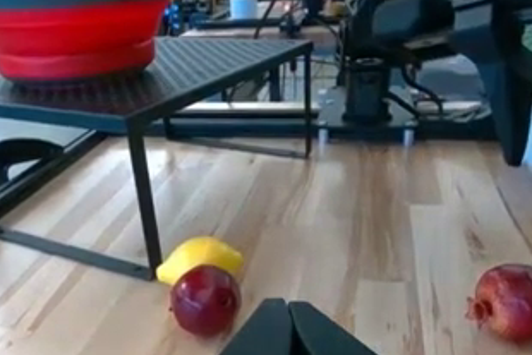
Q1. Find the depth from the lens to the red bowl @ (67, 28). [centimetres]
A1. Close to 42.6 centimetres.

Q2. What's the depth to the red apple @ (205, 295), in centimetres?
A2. Roughly 36.8 centimetres.

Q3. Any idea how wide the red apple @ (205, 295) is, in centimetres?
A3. The red apple @ (205, 295): about 4.7 centimetres.

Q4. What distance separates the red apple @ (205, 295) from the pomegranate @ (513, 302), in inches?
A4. It comes to 7.7 inches.

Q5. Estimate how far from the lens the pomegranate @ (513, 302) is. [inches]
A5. Estimated at 13.5 inches.

